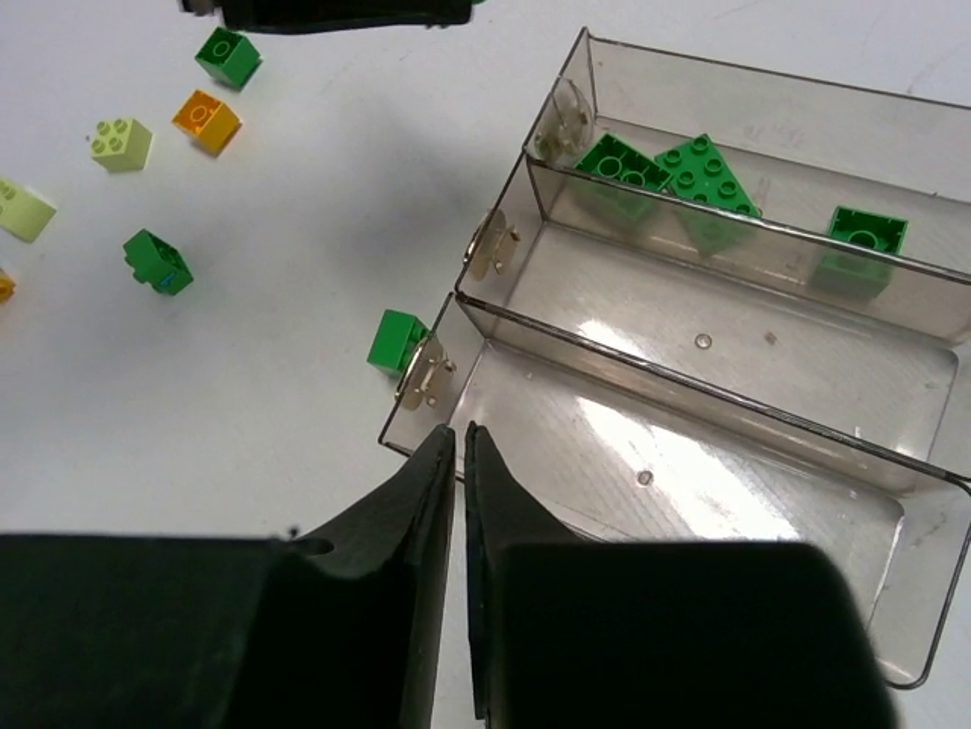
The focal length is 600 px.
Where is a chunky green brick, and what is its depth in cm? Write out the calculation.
Pixel: (228, 56)
Endpoints: (208, 41), (252, 74)
Span in pixels = √((252 − 208)² + (74 − 41)²) = 55 px
Real span ≈ 4.1 cm
Distance from the camera = focal length × real span ÷ span in pixels = 600 × 4.1 ÷ 55 = 44.7 cm
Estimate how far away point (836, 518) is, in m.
0.28
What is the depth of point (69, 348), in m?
0.42
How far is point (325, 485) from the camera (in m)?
0.34
